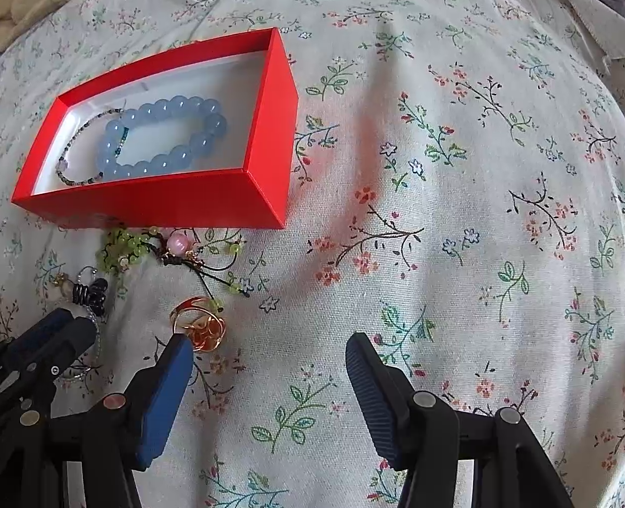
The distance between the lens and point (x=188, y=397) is 0.138 m.
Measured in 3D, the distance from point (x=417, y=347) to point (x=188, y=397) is 0.118 m.
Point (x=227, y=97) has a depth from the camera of 0.139 m.
